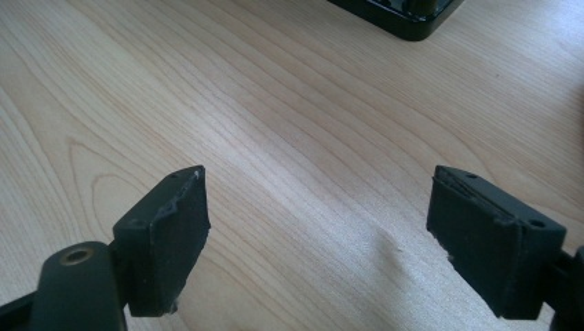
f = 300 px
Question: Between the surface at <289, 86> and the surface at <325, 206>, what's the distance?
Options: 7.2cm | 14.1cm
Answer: 7.2cm

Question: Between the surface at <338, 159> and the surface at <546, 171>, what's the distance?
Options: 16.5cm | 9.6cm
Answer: 9.6cm

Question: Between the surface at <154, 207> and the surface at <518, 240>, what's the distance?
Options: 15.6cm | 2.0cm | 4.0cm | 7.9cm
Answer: 7.9cm

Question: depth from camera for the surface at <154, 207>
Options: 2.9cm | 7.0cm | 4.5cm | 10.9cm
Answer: 7.0cm

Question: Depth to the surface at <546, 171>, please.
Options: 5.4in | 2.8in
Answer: 5.4in

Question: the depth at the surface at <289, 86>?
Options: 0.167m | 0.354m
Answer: 0.167m

